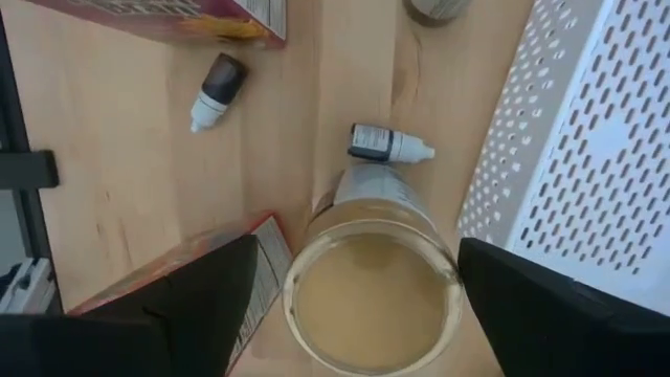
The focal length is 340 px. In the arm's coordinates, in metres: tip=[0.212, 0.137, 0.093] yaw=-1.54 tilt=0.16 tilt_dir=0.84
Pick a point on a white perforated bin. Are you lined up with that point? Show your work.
White perforated bin: at (566, 203)
Where the gripper would land: (365, 248)
Offset right in the image ≈ 0.118 m
Offset up in the image ≈ -0.013 m (measured in the arm's xy plane; from this camera angle, the point appears above the landing spot)
Image right, in the arm's axes = (cos(yaw), sin(yaw)) = (cos(-1.54), sin(-1.54)) = (0.031, -1.000)
Image up, in the arm's axes = (-sin(yaw), cos(yaw)) = (1.000, 0.031)
Move = offset right * image right + offset up * image up = 0.118 * (0.031, -1.000) + (-0.013) * (1.000, 0.031) = (-0.009, -0.118) m
New position = tip + move = (0.212, 0.137) + (-0.009, -0.118) = (0.203, 0.019) m
Length of the move = sqrt((-0.009)^2 + (-0.118)^2) = 0.118 m
Lined up (within 0.02 m)? 0.118 >= 0.02, so no
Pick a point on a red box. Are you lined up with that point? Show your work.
Red box: at (190, 21)
Where the gripper would land: (365, 248)
Offset right in the image ≈ -0.078 m
Offset up in the image ≈ 0.078 m
Image right, in the arm's axes = (cos(yaw), sin(yaw)) = (cos(-1.54), sin(-1.54)) = (0.031, -1.000)
Image up, in the arm's axes = (-sin(yaw), cos(yaw)) = (1.000, 0.031)
Move = offset right * image right + offset up * image up = -0.078 * (0.031, -1.000) + 0.078 * (1.000, 0.031) = (0.076, 0.080) m
New position = tip + move = (0.212, 0.137) + (0.076, 0.080) = (0.288, 0.217) m
Length of the move = sqrt(0.076^2 + 0.080^2) = 0.110 m
Lined up (within 0.02 m)? 0.110 >= 0.02, so no
